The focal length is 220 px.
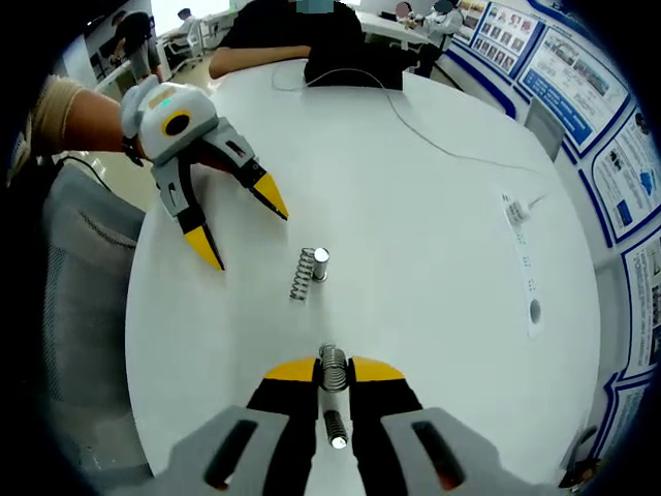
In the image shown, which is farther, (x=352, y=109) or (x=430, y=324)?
(x=352, y=109)

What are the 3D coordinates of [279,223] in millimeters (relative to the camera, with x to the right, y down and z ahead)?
(-61, -35, 233)

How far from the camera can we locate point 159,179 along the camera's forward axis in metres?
0.153

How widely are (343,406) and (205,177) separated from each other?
12.62 inches

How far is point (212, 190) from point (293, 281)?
161 millimetres

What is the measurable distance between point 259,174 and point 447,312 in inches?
9.74

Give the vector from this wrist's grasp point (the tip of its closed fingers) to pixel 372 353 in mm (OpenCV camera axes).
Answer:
(33, 35, 70)

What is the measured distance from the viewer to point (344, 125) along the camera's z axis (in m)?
0.308

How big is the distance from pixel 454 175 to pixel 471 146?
0.138 metres

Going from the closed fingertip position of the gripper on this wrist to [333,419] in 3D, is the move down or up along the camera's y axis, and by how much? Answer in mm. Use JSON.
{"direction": "down", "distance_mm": 87}

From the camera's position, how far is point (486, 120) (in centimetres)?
43.1

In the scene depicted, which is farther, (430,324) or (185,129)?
(430,324)

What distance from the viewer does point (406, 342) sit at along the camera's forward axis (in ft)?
0.667

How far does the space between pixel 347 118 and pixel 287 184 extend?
178 mm

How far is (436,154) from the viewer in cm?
31.3

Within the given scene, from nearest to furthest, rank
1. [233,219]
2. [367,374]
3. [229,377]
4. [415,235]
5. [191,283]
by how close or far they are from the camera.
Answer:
1. [367,374]
2. [229,377]
3. [191,283]
4. [233,219]
5. [415,235]

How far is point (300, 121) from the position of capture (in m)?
0.303

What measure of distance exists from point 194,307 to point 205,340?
0.119ft

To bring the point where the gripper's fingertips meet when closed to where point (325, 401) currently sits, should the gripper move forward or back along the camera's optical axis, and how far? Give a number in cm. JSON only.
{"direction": "forward", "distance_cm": 4.9}

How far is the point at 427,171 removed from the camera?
293 millimetres

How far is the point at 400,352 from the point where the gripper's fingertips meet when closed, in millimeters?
103

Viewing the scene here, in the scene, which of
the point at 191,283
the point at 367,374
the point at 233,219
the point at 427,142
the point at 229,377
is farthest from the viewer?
the point at 427,142

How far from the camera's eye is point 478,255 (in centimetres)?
25.2

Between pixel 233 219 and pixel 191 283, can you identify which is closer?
pixel 191 283

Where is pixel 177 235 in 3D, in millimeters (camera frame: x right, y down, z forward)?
(-190, -24, 213)

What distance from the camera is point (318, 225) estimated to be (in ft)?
0.779

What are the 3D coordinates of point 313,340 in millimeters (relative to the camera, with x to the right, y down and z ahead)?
(-20, 81, 195)
